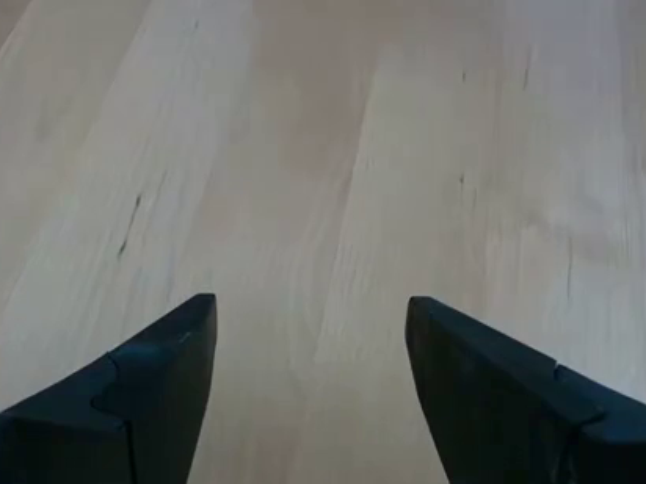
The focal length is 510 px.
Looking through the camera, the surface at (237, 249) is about 15.4 cm away.
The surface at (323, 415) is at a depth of 14.0 cm.
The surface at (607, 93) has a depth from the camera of 20.1 cm.
